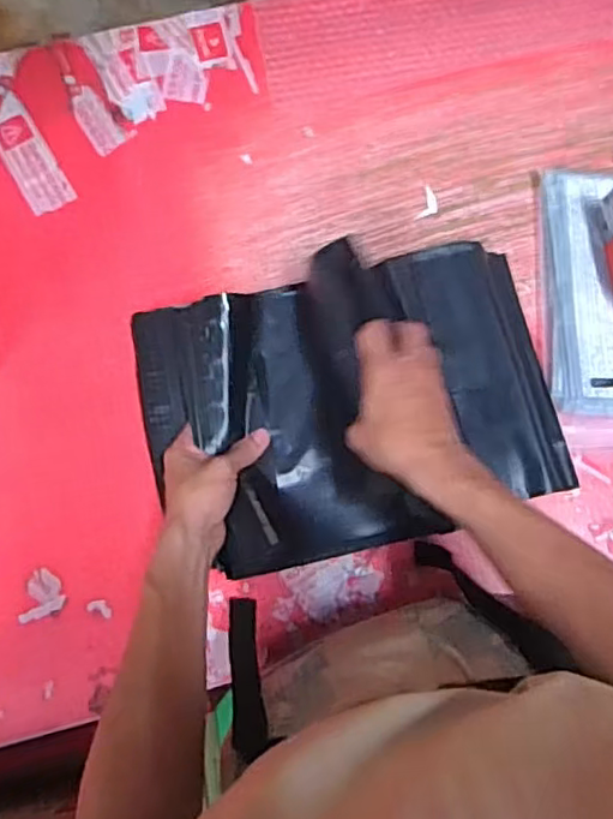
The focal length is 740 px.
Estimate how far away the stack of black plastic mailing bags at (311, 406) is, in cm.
67.6
